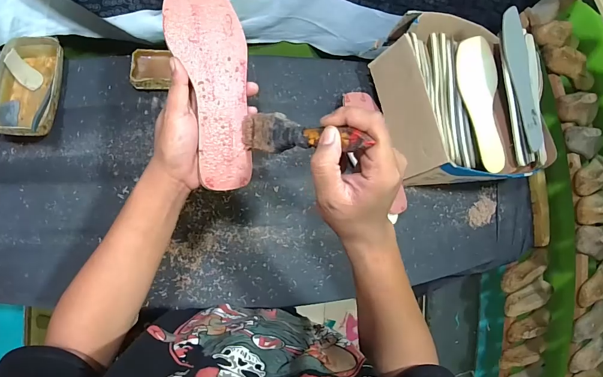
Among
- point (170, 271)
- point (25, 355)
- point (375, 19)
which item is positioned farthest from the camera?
point (375, 19)

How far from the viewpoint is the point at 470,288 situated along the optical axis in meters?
1.11

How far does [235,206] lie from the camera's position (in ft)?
2.06

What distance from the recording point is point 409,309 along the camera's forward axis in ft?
1.25

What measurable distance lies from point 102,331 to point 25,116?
443 millimetres

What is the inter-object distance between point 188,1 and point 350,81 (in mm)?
446

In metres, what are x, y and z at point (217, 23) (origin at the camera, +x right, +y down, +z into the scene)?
(-0.084, -0.182, 0.373)

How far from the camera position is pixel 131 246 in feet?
1.17

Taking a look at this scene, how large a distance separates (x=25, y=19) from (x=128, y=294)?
0.71m

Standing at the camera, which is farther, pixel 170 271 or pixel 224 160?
pixel 170 271

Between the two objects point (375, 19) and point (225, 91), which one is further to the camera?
point (375, 19)

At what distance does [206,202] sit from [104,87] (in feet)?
0.91

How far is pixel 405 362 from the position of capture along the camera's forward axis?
15.38 inches

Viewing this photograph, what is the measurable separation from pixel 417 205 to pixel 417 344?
1.306 ft

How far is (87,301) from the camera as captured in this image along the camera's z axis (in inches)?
13.21

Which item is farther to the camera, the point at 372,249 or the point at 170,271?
the point at 170,271

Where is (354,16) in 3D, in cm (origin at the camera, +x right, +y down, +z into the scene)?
(16.2, -43.1, 88.2)

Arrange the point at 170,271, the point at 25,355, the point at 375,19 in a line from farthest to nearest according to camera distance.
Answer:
the point at 375,19 > the point at 170,271 > the point at 25,355

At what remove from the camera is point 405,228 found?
73.7cm

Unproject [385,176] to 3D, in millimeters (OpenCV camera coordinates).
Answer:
(68, -9, 290)

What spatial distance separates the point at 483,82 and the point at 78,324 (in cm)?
74.0

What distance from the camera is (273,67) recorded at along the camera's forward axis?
0.69 metres

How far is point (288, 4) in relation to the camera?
85.3cm
